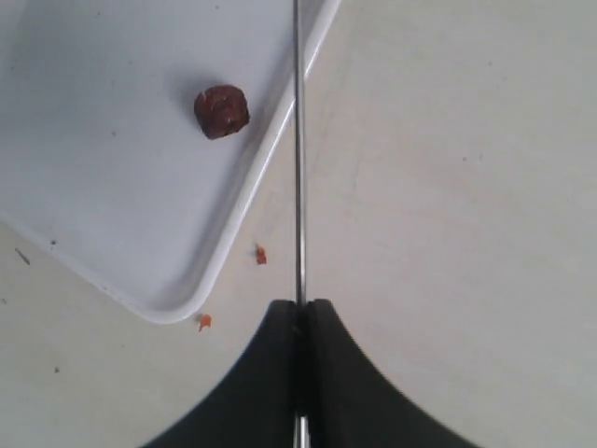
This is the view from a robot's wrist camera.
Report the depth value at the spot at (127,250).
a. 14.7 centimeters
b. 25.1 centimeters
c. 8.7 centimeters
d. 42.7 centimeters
b
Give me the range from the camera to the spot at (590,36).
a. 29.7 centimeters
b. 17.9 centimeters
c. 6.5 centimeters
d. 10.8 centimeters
b
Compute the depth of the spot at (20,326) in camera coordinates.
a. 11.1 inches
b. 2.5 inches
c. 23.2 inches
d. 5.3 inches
a
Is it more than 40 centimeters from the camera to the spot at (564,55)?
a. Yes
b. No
b
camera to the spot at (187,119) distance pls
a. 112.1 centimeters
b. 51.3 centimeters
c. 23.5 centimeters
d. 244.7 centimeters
c
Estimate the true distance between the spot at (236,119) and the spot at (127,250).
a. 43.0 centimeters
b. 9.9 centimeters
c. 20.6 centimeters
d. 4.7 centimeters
b
